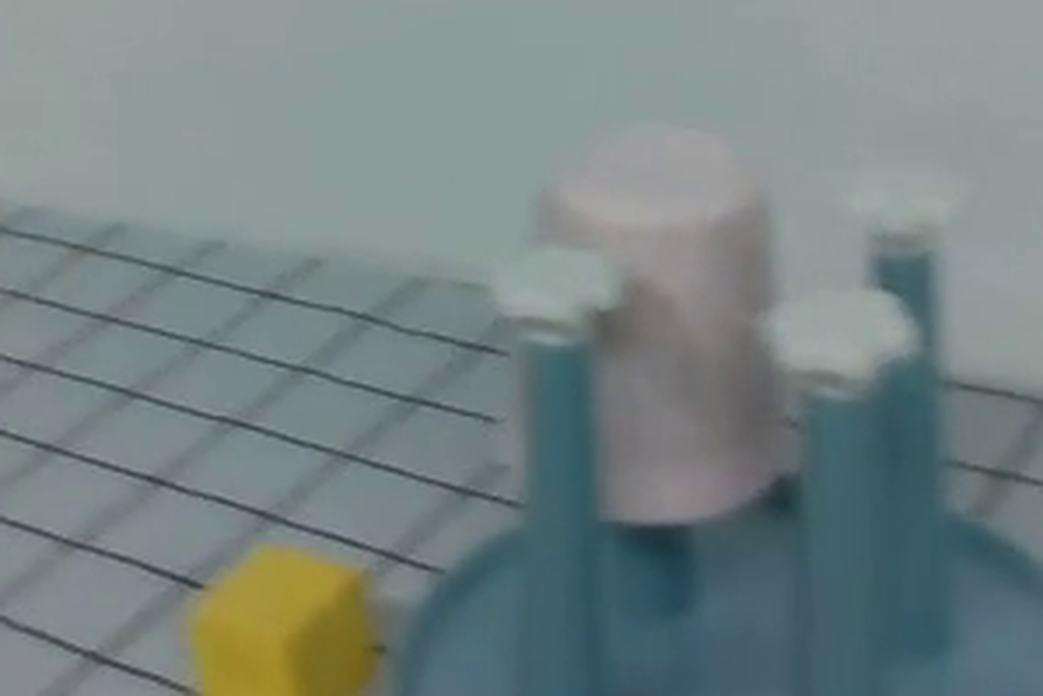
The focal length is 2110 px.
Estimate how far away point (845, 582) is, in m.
0.438
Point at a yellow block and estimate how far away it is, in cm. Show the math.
Pixel: (278, 627)
Edges: (190, 643), (369, 643)
Size in pixels = 369 - 190 = 179 px
Real size ≈ 4.4 cm
Depth = focal length × real size / size in pixels = 2110 × 4.4 / 179 = 51.9 cm
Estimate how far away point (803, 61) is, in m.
0.604
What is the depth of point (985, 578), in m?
0.522
